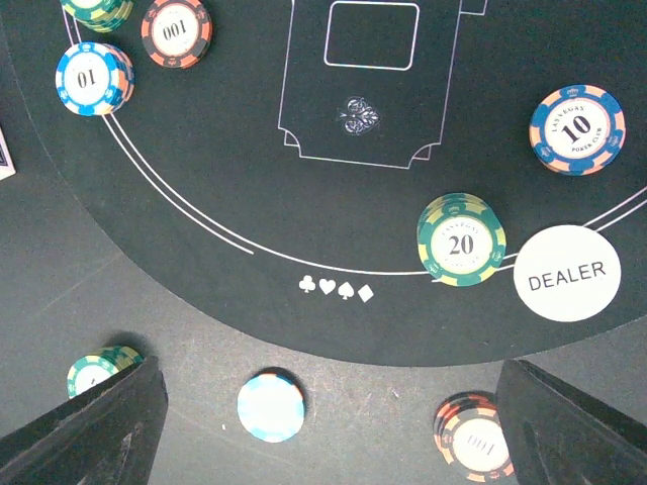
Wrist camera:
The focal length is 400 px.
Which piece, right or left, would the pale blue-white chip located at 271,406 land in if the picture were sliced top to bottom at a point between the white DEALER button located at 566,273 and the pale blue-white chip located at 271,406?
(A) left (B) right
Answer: (A) left
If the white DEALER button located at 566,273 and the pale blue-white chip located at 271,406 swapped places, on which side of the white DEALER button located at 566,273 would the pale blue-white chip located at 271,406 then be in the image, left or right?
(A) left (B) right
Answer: (B) right
